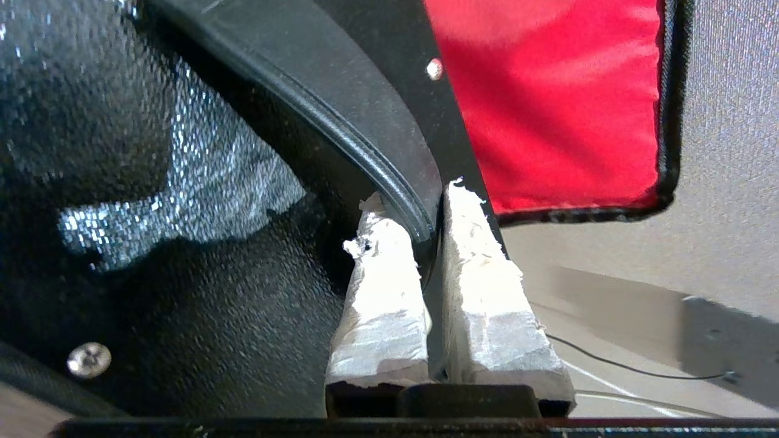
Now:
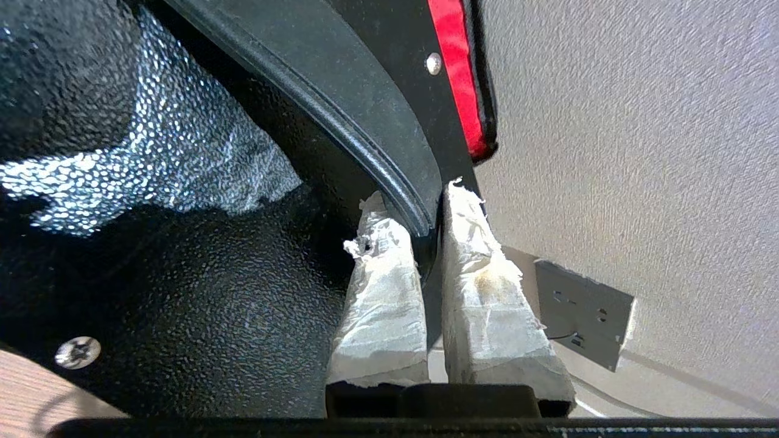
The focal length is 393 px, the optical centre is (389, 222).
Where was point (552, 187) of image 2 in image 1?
[727, 226]
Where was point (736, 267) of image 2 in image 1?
out of view
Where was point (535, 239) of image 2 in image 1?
[689, 277]
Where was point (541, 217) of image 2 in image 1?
[704, 256]
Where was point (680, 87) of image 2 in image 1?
out of view
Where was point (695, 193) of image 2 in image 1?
out of view
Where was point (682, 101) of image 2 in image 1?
out of view
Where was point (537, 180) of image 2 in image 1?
[705, 220]
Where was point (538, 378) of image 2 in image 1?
on the gripper
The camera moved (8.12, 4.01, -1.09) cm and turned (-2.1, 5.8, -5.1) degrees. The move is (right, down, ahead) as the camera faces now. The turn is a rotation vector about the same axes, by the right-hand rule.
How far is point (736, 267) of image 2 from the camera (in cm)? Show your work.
In image 1: out of view, so can't triangulate
Estimated depth ≈ 26.1 cm
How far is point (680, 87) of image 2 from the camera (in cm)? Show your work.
In image 1: out of view, so can't triangulate
Estimated depth ≈ 20.0 cm
